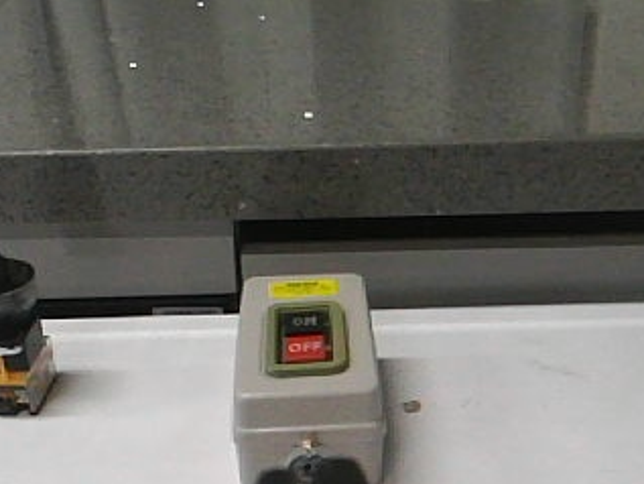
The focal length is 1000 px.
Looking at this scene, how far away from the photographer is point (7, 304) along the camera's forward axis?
429 mm

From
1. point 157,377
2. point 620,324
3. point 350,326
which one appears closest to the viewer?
point 350,326

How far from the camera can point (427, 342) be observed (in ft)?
1.66

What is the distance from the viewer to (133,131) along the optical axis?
0.52m

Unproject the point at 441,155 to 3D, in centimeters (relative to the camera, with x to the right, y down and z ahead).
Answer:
(5.9, -4.2, 49.2)

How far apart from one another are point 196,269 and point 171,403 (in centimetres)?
9.4

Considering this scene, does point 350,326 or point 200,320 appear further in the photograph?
point 200,320

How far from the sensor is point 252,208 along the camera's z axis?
50.4 centimetres

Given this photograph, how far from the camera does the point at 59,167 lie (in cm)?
49.3

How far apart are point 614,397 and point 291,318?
6.11 inches

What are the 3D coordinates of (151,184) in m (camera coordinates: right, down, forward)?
(-0.085, -0.029, 0.497)

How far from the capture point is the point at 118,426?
44.4 centimetres

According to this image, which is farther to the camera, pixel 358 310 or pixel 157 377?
pixel 157 377

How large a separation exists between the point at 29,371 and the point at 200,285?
0.12 m

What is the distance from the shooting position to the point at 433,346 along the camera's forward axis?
0.50 meters

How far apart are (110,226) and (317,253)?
0.358 ft

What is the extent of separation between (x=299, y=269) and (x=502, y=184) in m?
0.12

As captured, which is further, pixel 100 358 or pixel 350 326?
pixel 100 358

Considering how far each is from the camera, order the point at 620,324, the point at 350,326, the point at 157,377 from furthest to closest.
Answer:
the point at 620,324, the point at 157,377, the point at 350,326

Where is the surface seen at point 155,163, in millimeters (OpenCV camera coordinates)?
(-82, -39, 493)

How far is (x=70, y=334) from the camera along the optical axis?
0.52 m

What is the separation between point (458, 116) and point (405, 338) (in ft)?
0.39

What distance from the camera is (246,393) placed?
0.38 metres
